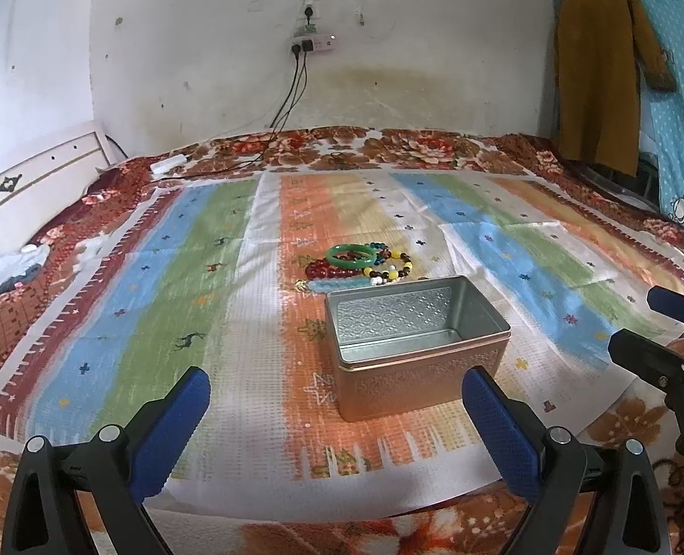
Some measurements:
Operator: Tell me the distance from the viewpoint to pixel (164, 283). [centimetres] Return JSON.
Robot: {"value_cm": 40.4}
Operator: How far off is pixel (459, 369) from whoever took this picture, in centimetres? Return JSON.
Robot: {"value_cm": 22.3}
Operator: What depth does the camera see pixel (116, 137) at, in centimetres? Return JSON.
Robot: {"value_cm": 100.0}
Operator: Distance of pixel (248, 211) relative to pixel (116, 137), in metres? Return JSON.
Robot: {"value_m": 0.996}
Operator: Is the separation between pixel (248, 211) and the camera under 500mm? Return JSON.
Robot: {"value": false}
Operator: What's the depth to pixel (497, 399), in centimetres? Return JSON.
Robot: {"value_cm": 8.3}
